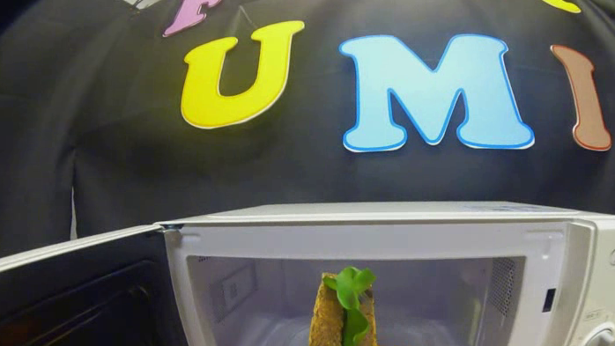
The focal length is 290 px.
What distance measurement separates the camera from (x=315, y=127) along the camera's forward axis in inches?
20.84

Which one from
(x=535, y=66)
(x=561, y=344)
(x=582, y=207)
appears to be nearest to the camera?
(x=561, y=344)

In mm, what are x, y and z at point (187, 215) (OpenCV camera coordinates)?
(-263, 92, 586)

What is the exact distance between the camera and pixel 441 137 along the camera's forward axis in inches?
18.14

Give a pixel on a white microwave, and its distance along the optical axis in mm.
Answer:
(566, 279), 125 mm

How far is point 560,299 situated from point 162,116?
30.64 inches

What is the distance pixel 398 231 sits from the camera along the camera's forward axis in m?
0.172

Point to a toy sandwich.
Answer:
(342, 342)

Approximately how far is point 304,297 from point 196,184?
349 millimetres

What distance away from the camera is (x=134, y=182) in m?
0.635

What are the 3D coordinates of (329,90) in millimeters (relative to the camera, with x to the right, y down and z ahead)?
(37, -183, 532)

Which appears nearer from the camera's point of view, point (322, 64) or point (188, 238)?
point (188, 238)

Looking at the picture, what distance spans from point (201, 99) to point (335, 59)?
0.298 metres

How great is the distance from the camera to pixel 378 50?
20.41 inches

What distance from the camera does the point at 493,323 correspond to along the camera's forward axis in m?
0.176

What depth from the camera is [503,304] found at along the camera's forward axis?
169mm

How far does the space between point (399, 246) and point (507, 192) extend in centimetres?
38.1

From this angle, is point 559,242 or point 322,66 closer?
point 559,242

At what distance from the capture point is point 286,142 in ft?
1.774
